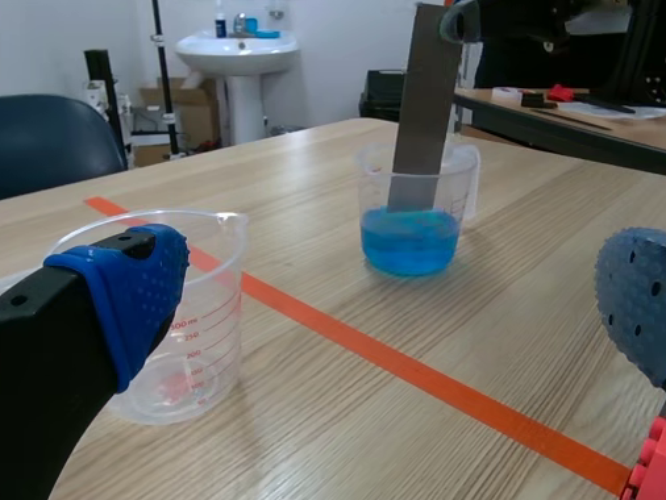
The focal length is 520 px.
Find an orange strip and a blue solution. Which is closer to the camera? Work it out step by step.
Orange strip: at (550, 444), depth ~ 25.1 cm
Blue solution: at (404, 244), depth ~ 38.3 cm
Compare the depths: 25.1 < 38.3
Closer: orange strip
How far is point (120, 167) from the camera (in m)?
0.734
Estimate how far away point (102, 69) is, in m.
1.738
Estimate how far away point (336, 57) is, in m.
2.537
